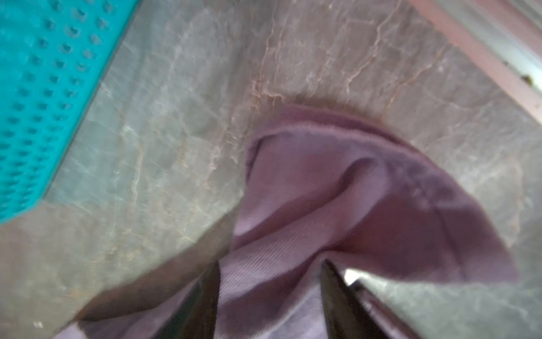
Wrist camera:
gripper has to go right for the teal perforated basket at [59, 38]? No
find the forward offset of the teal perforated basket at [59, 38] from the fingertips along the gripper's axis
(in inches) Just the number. 2.4
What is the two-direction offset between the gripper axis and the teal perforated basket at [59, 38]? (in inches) left: 4.6; up: 4.0
